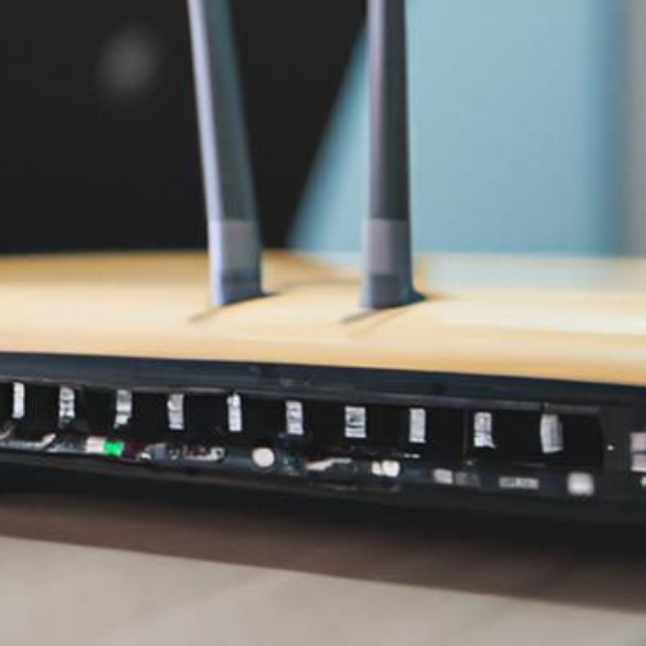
Operator: Checking: how far is the laptop logo from my camera right now?
Robot: Maybe 82.7 centimeters.
Operator: Compute the depth of the router antenna near (386, 106) in camera coordinates.
Robot: The router antenna near (386, 106) sits about 47.7 centimeters away.
Operator: Depth estimate for point (481, 110), please.
Robot: Roughly 84.4 centimeters.
Operator: Which would the camera see as farther away: point (270, 194) or point (249, 335)?
Robot: Point (270, 194) is further.
Operator: Checking: how far is the router antenna near (386, 106) from the laptop logo near (130, 67)?
Robot: I'd say 35.7 centimeters.
Operator: Depth reading at point (171, 376)?
Robot: Estimated at 47.7 centimeters.
